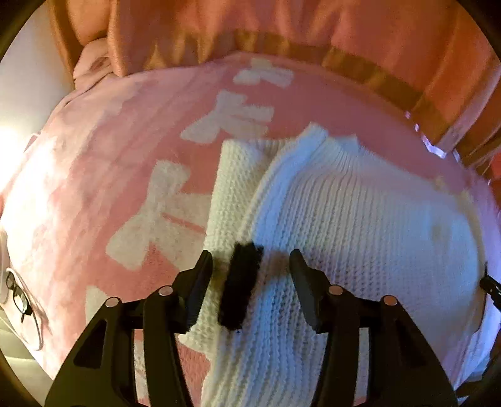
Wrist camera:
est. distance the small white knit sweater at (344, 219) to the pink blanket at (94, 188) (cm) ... 26
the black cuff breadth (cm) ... 2
